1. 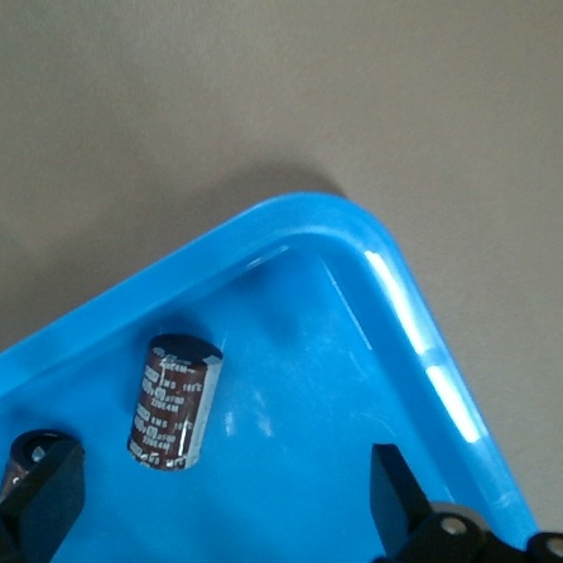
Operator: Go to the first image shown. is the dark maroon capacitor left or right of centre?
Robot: Left
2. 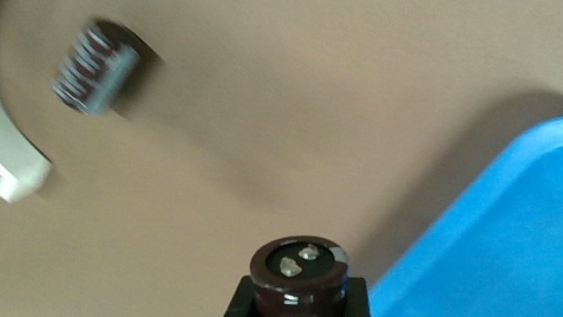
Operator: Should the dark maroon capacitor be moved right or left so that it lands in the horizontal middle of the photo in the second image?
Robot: Right
